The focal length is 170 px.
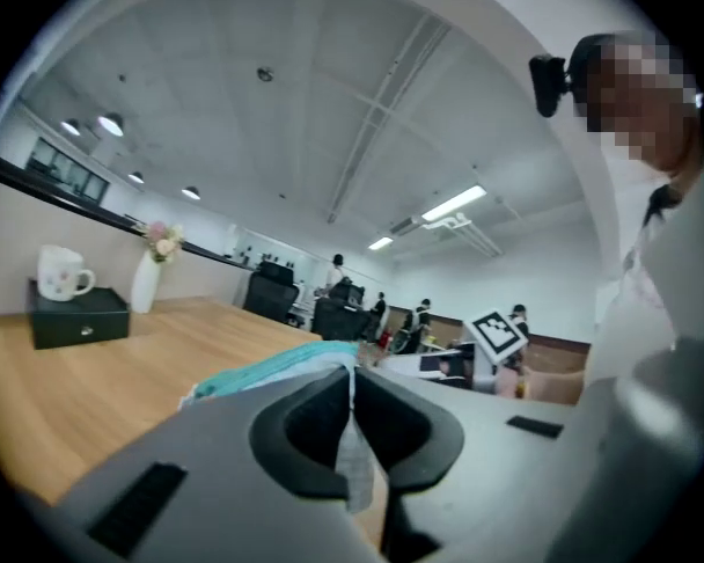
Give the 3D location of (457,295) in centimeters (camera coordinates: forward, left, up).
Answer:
(330.1, -219.8, -30.0)

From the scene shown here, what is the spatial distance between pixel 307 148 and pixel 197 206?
12.760 feet

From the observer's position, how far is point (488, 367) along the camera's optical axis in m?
0.150

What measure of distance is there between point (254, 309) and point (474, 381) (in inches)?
66.83

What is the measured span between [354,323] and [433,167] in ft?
8.745

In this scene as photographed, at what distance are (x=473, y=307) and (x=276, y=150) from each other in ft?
16.817

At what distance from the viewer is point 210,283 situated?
92.9cm

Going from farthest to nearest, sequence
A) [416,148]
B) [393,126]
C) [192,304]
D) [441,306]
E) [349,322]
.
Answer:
1. [441,306]
2. [416,148]
3. [393,126]
4. [349,322]
5. [192,304]

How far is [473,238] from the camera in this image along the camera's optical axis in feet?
8.433

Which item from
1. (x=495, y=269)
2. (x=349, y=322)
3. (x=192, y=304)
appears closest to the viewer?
(x=192, y=304)

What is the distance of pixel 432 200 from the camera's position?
3.051 meters

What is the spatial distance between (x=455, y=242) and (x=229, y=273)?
13.583 feet

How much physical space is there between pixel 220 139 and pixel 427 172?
4.581 metres

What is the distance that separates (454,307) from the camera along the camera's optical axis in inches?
130.04

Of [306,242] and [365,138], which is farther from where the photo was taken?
[306,242]

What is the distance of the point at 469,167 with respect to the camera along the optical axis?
1755 mm

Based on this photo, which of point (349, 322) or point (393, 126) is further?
point (393, 126)

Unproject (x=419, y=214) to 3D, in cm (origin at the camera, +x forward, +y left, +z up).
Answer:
(290.9, -121.7, 119.6)

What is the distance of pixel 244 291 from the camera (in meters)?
1.515

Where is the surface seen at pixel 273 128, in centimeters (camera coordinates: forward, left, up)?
(247.3, 145.7, 289.8)

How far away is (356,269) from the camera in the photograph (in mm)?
5632

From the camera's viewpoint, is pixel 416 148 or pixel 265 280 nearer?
pixel 265 280

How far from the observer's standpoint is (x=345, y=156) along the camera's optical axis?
2.898 meters
